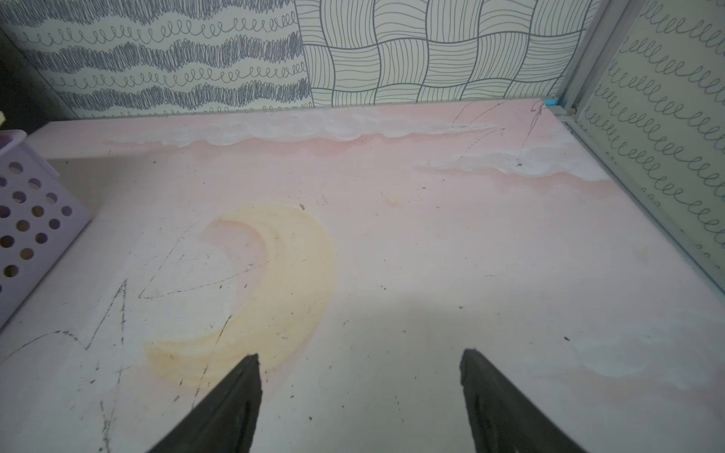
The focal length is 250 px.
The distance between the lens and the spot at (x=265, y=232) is 9.3 inches.
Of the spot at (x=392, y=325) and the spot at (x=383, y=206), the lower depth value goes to the spot at (x=392, y=325).
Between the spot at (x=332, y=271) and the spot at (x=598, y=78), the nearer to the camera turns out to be the spot at (x=332, y=271).
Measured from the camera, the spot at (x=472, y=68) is 15.6 inches away.
